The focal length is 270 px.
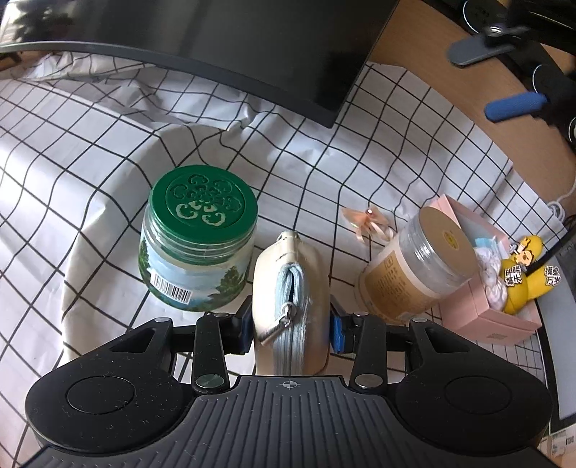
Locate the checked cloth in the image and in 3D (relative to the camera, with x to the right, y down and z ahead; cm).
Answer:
[90,151], at (-17.9, -8.0, 18.4)

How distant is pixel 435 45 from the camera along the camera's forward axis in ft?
0.87

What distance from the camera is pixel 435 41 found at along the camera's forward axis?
26.2 cm

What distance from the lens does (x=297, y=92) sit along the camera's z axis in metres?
0.24

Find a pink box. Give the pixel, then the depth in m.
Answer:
(504, 317), 0.230 m

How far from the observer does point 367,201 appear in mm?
349

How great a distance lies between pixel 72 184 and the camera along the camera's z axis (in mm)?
167

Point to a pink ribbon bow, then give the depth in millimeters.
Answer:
(367,219), 320 millimeters

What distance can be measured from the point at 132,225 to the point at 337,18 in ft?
0.86

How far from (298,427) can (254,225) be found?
0.12 m

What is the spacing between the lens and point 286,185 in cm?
31.1

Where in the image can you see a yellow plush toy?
(520,293)

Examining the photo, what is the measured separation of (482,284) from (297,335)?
244mm

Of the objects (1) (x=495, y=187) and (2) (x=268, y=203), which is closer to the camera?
(2) (x=268, y=203)

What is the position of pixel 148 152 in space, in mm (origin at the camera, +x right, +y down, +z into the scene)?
(-124, -78, 206)

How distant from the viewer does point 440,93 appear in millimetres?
314

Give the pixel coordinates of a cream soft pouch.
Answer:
(313, 273)

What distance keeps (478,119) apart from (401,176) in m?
0.18

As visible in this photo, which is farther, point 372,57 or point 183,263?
point 372,57

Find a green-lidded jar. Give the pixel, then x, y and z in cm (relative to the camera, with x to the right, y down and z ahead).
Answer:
(198, 237), at (-4.5, -0.2, 13.0)

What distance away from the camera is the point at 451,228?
20.0 centimetres

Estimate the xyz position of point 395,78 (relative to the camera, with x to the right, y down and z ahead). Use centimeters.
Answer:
(15.1, -22.8, 30.6)

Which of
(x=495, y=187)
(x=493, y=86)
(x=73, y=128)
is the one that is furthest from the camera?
(x=495, y=187)
